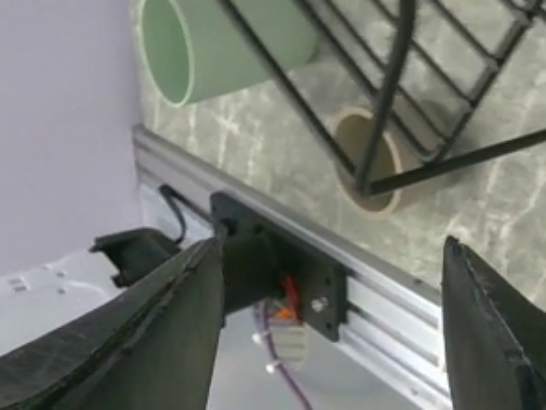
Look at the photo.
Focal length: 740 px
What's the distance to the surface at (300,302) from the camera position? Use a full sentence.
From the viewpoint of this photo, the surface at (300,302) is 24.4 in away.

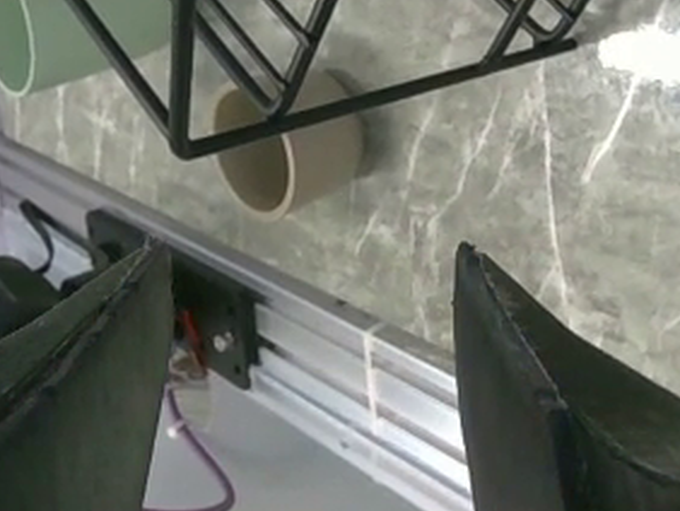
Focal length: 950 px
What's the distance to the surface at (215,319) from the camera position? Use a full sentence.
From the viewpoint of this photo, the surface at (215,319) is 23.6 in away.

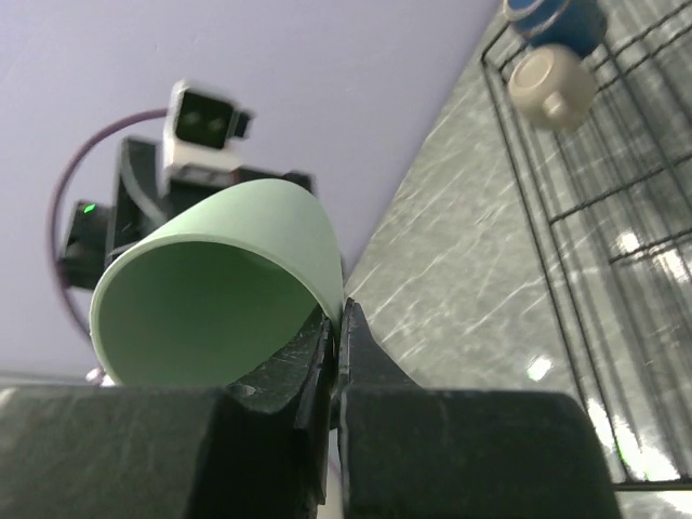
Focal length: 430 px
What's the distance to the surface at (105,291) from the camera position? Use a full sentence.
From the viewpoint of this photo, the surface at (105,291) is 4.8 in away.

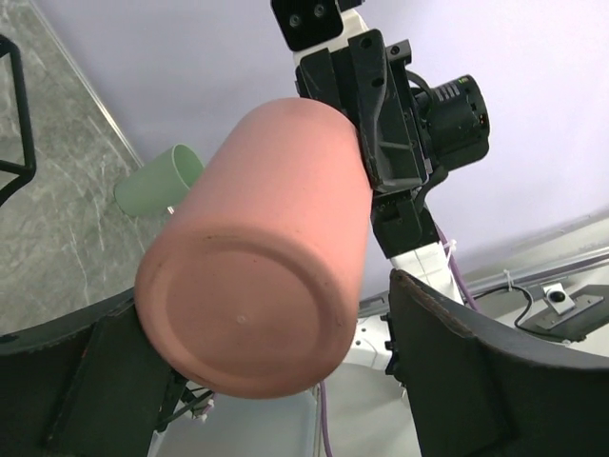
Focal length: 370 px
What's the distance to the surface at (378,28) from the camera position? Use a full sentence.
From the viewpoint of this photo, the surface at (378,28) is 23.5 in away.

